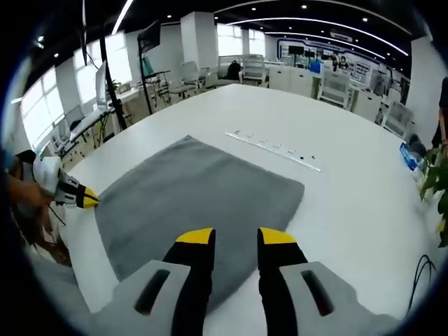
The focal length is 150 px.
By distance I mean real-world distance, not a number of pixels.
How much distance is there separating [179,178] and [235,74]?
272.5 centimetres

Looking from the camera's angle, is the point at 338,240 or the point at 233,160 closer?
the point at 338,240

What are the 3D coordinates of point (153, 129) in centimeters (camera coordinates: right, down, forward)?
(-30.4, -13.3, 51.5)

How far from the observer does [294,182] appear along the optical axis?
0.280m

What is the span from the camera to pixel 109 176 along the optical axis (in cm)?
32.3

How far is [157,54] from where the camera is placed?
3.212m

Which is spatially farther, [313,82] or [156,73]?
[313,82]

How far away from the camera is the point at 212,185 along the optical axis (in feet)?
0.946

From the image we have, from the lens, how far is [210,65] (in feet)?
12.662

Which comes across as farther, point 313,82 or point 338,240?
point 313,82

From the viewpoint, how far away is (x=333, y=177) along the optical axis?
27.7cm

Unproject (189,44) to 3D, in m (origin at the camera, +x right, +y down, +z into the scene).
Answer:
(-1.210, -3.526, 3.200)

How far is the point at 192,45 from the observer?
3181 millimetres

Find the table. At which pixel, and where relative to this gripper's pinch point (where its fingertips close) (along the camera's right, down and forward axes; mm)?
[350,210], offset (226, 39, 81)

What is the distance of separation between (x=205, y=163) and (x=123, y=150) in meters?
0.339

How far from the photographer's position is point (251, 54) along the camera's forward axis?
2.313 metres

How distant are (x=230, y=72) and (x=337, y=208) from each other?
112.89 inches

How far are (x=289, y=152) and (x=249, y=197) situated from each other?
0.173m
